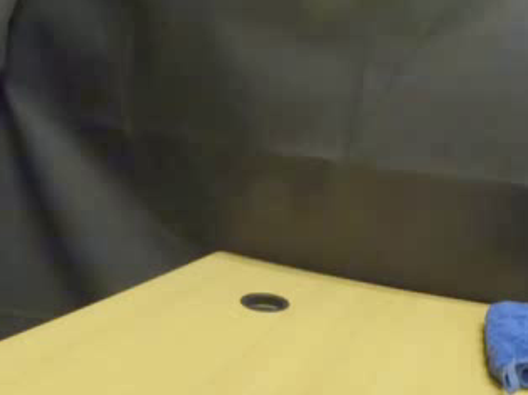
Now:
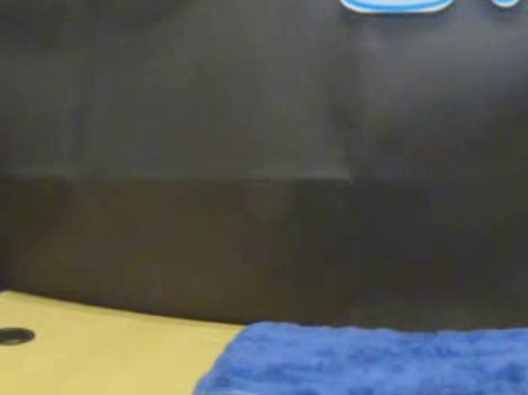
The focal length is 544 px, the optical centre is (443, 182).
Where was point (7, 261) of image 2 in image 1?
[223, 225]
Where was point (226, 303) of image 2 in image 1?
[458, 282]
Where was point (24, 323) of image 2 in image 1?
[270, 289]
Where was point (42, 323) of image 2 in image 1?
[288, 290]
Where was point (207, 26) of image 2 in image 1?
[484, 47]
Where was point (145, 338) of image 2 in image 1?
[396, 309]
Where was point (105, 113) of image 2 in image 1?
[377, 109]
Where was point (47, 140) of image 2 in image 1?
[311, 124]
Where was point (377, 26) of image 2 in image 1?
out of view
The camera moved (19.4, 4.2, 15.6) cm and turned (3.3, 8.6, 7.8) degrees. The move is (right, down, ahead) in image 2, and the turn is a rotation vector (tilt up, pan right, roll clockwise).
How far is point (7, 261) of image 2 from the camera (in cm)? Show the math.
Same point in image 1: (223, 225)
Lens distortion: too large to triangulate
Estimated depth ~ 56.0 cm
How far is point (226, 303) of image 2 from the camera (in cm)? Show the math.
Same point in image 1: (458, 282)
Lens distortion: too large to triangulate
Estimated depth ~ 58.0 cm
